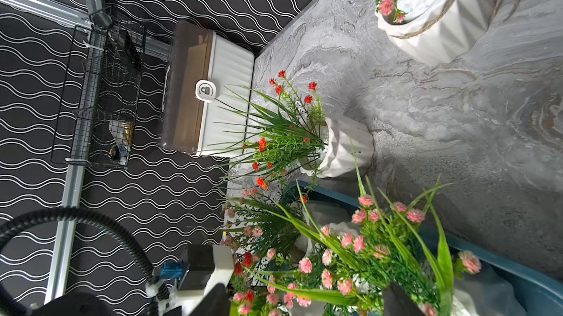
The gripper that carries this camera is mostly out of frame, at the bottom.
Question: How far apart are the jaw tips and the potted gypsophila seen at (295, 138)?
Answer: Roughly 19 cm

